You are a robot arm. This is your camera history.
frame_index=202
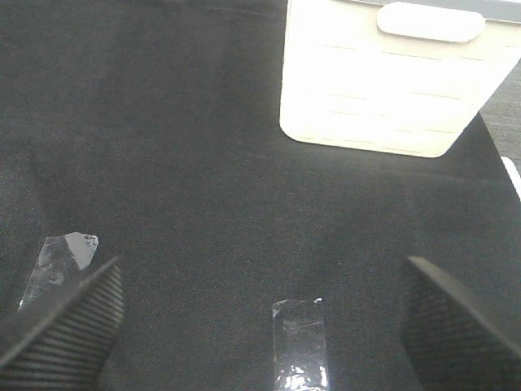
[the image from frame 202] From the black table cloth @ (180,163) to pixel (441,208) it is 29.7cm.
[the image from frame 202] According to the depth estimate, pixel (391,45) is 38.3cm from the camera.
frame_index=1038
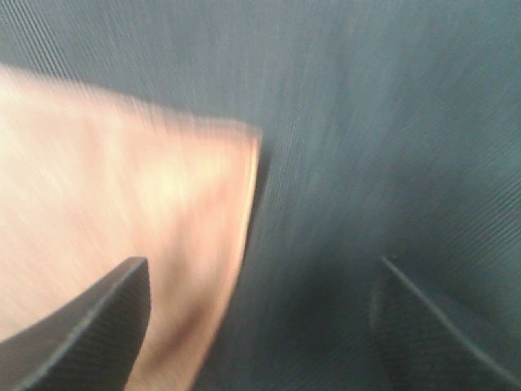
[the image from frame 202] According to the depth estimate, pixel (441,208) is 45.8cm from the camera.
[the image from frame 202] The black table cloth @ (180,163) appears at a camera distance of 46.2cm.
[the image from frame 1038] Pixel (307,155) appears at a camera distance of 18.3cm.
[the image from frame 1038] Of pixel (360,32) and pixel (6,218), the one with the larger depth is pixel (360,32).
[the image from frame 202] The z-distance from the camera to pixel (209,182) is 45.0cm.
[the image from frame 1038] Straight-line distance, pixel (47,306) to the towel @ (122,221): 4.2cm.
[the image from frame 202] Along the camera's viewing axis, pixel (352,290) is 38.5cm out.
